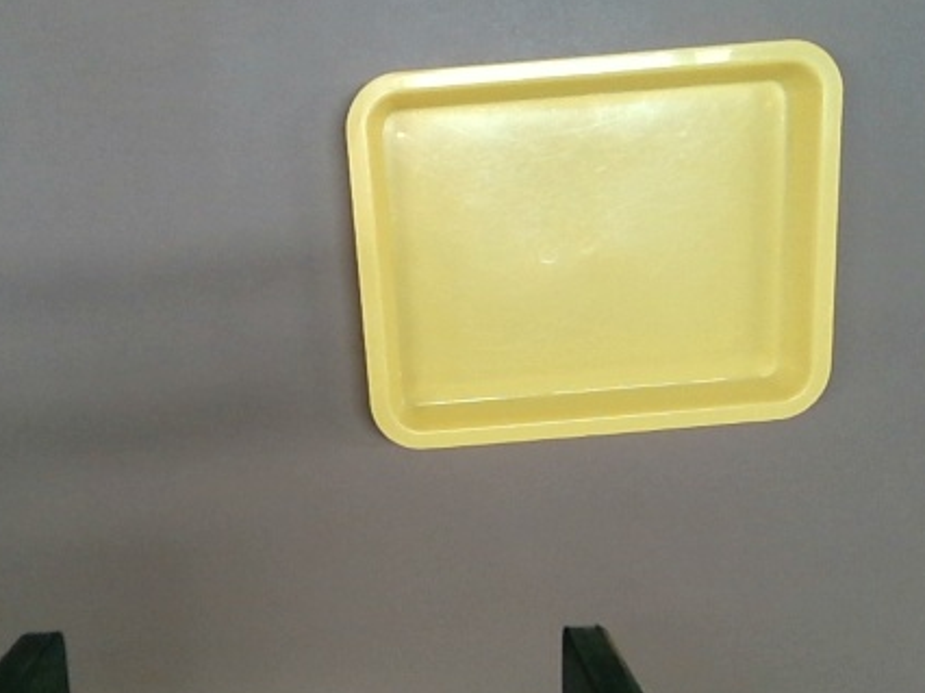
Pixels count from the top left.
width (the yellow tray): 0.333 m.
depth at the yellow tray: 0.604 m.
